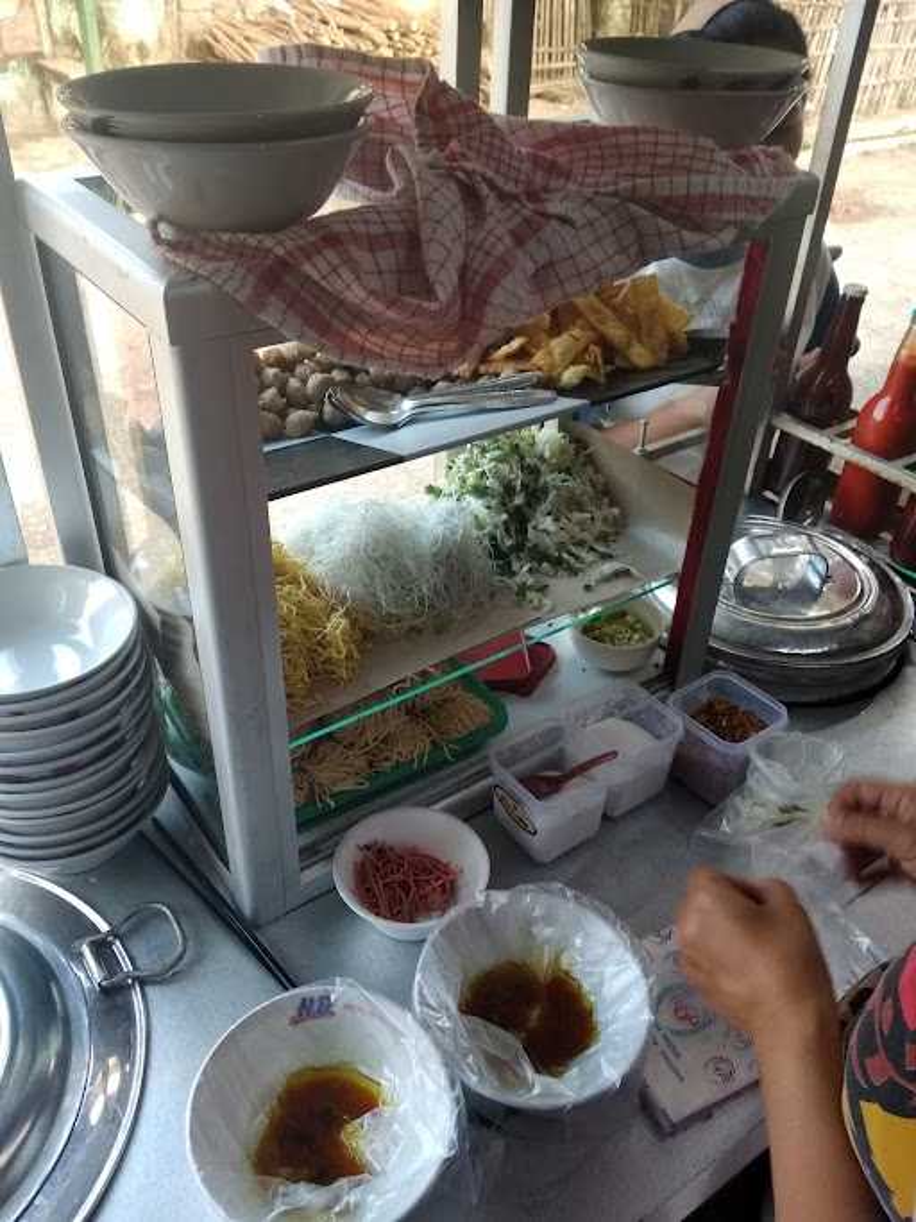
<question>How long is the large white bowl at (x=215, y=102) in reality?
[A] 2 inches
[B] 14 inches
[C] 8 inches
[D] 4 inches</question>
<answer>[C] 8 inches</answer>
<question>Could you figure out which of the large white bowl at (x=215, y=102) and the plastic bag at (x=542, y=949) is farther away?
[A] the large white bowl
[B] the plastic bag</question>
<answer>[B] the plastic bag</answer>
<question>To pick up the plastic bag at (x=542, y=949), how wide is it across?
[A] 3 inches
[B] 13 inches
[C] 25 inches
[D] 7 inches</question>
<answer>[D] 7 inches</answer>
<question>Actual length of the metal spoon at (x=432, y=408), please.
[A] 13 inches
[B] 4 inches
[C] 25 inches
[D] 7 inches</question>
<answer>[D] 7 inches</answer>
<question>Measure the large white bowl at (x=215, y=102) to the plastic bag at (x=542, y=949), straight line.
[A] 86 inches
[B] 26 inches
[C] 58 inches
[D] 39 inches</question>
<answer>[B] 26 inches</answer>
